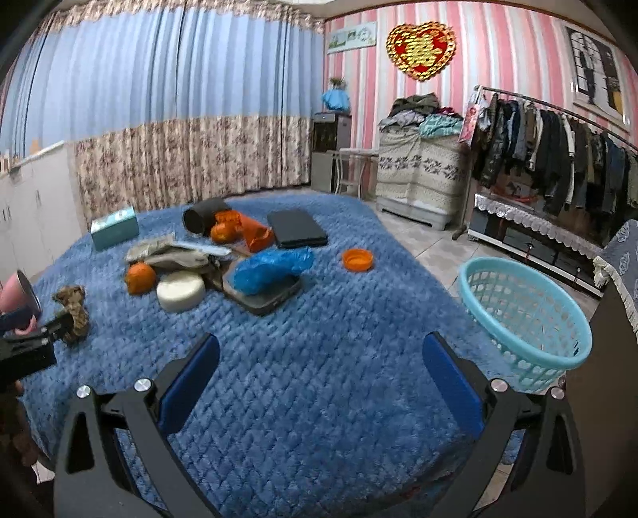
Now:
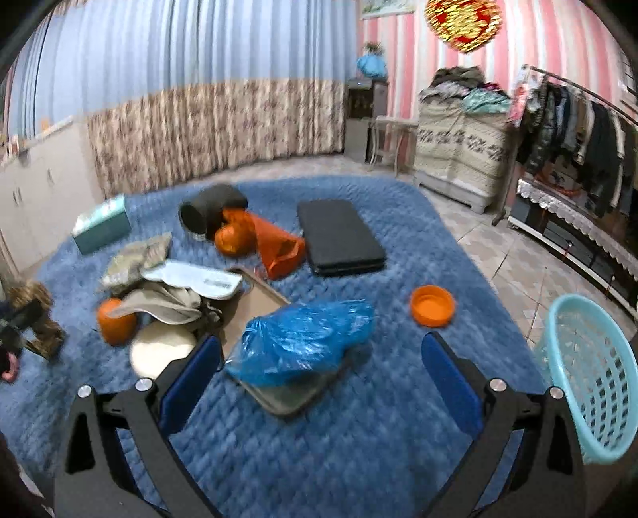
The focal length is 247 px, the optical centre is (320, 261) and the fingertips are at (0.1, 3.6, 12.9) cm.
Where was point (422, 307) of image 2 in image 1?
[351, 261]
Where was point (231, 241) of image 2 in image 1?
[223, 232]
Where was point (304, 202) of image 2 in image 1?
[272, 212]
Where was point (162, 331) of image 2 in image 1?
[180, 276]
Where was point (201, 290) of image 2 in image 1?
[208, 251]
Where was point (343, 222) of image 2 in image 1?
[299, 220]
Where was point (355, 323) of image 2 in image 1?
[302, 257]
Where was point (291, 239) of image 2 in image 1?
[264, 227]
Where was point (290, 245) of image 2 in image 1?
[263, 230]
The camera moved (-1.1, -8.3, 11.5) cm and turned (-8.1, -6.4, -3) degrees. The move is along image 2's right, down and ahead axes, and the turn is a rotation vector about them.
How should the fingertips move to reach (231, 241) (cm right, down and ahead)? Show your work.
Match in image 1: (223, 232)
Lens distortion: small
Corrected for the turn = (223, 232) rotated by (8.1, 6.4, 3) degrees = (254, 193)
Shift in y = 193 - 241 = -48 px
Pixels from centre = 193 - 261 = -68 px
Depth = (focal length * move down - pixels from centre * move ahead) / shift = (247 * (-8.3) - (-68) * 11.5) / (-48) = (-2050.1 - (-782)) / (-48) = -1268.1 / (-48) = 26.4 cm
Right of the camera: about -10.0 cm
Down from the camera: about -2.3 cm
Offset = (right, down, depth) - fingertips = (-10.0, -2.3, 26.4) - (0.1, 3.6, 12.9) = (-10.1, -5.9, 13.5) cm
Between the fingers? no
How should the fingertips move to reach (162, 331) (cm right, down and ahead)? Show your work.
Match in image 1: (180, 276)
Lens distortion: too large to triangulate
Estimated depth: about 15.9 cm
Right of the camera: about -12.4 cm
Down from the camera: about 5.5 cm
Offset = (right, down, depth) - fingertips = (-12.4, 5.5, 15.9) - (0.1, 3.6, 12.9) = (-12.5, 1.9, 3.0) cm
Between the fingers? no
